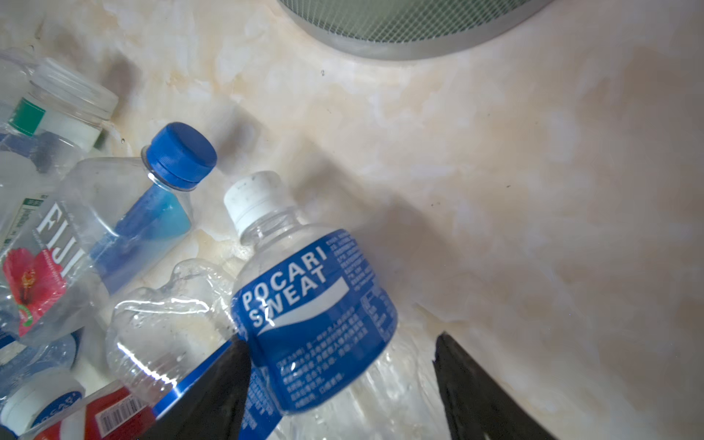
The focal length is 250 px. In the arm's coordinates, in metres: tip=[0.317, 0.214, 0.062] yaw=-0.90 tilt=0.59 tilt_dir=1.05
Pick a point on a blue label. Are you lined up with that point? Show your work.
Blue label: at (316, 312)
Where the gripper would land: (338, 349)
Gap right in the image ~ -0.006 m
Gap up in the image ~ 0.015 m
Image right, in the arm's axes = (cos(yaw), sin(yaw)) = (cos(-0.90), sin(-0.90)) = (0.622, -0.783)
Image up, in the arm's axes = (-sin(yaw), cos(yaw)) = (0.783, 0.622)
Move = gap right * image right + gap up * image up = -0.006 * (0.622, -0.783) + 0.015 * (0.783, 0.622) = (0.008, 0.014) m
New position = tip + move = (0.317, 0.214) + (0.008, 0.014) = (0.325, 0.228) m
Distance to move = sqrt(0.008**2 + 0.014**2) = 0.016 m
Lined up (within 0.02 m)? 0.016 < 0.02, so yes
